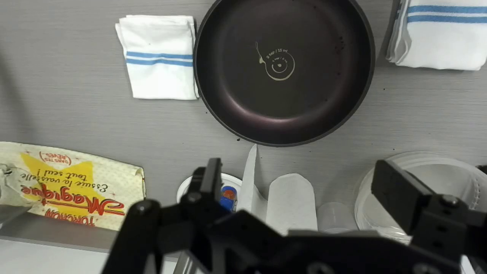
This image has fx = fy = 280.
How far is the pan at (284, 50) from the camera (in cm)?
48.4
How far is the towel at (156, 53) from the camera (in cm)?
55.3
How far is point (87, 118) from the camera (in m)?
0.678
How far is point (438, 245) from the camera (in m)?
0.085
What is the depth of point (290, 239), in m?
0.091
